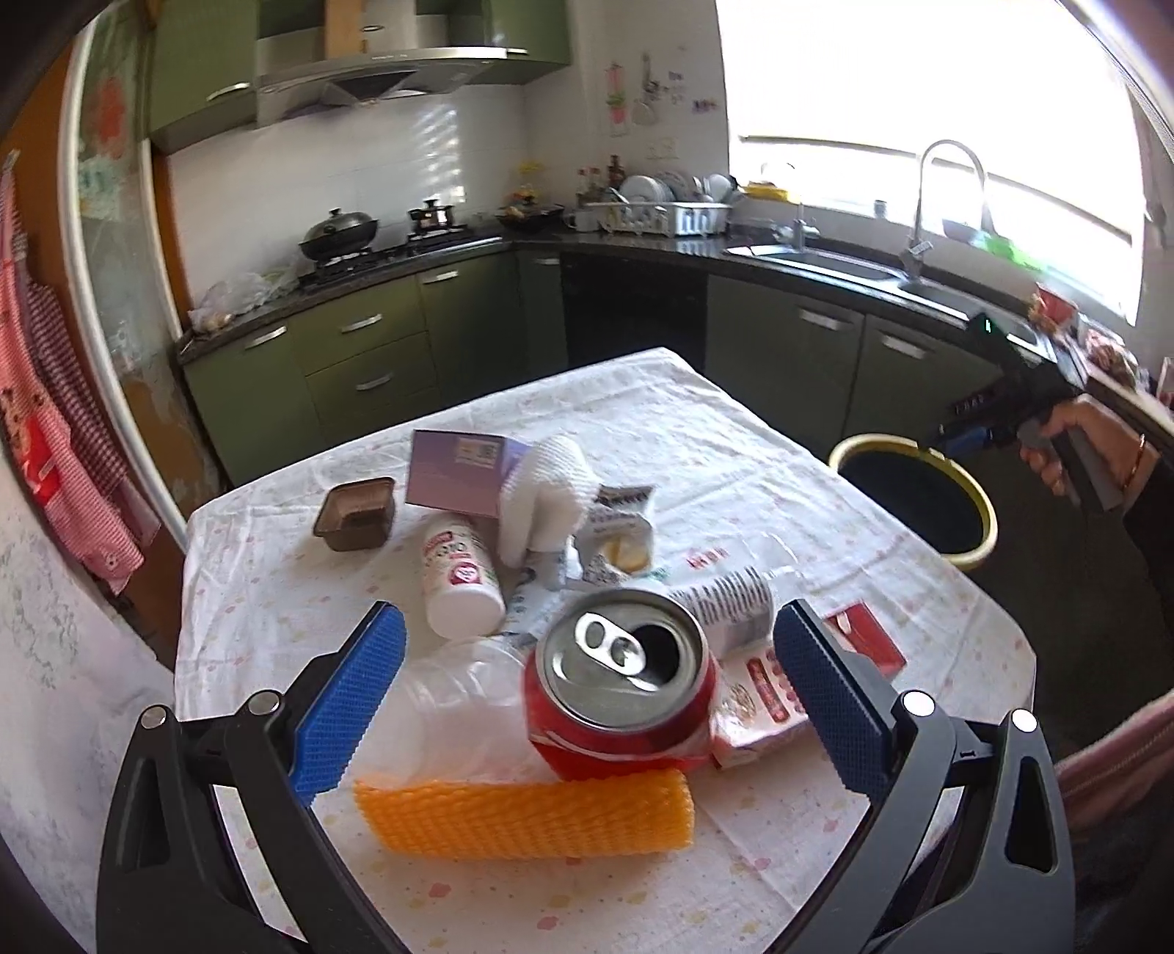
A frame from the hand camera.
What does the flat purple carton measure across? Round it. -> 2 inches
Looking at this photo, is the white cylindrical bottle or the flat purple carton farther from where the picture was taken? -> The flat purple carton
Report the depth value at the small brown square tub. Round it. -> 15 inches
